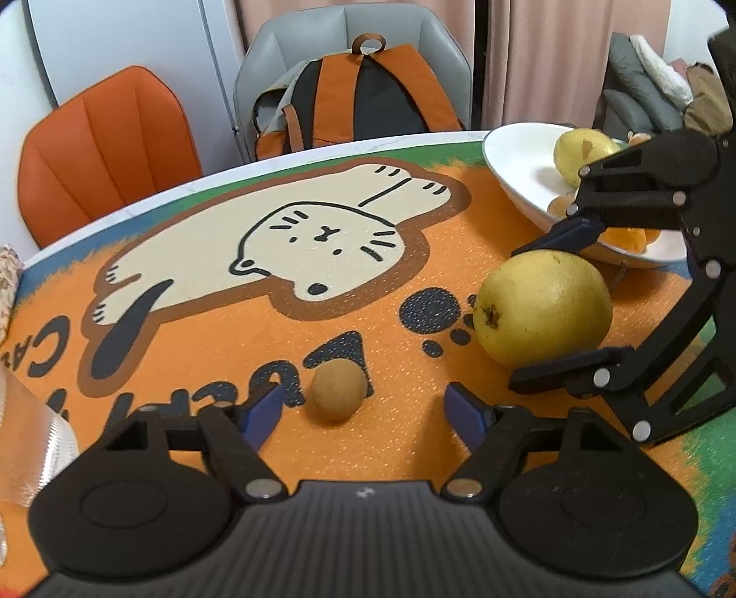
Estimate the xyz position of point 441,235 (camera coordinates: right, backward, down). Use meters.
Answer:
(0.056, -0.240, -0.052)

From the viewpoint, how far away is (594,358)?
112 mm

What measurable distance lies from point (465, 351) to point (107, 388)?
0.231m

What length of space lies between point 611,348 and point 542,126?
0.281m

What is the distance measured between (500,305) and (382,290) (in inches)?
3.45

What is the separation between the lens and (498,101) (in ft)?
4.271

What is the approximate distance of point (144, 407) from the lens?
0.559ft

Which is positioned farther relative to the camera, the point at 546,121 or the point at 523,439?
the point at 546,121

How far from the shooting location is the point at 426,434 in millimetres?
155

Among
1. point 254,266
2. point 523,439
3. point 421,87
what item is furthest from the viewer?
point 421,87

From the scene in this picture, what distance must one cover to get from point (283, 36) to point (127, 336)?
0.667 meters

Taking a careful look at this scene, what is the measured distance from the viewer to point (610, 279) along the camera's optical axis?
201mm

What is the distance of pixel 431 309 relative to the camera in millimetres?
200

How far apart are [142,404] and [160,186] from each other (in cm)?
76.1

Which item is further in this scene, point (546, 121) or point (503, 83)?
point (546, 121)

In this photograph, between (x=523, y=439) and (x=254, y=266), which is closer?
(x=523, y=439)

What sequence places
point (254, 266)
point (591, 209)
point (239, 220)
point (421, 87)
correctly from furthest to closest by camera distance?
point (421, 87)
point (239, 220)
point (254, 266)
point (591, 209)

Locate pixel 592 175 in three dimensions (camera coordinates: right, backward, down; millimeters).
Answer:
(124, -146, -72)

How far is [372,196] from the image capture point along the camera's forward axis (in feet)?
0.909

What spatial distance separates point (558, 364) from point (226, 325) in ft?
0.610

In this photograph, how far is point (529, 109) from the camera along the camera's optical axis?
136.1 cm

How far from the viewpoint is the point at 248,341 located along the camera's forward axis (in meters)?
0.196

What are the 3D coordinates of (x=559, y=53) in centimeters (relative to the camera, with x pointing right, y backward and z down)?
(94.7, -111.2, -123.5)
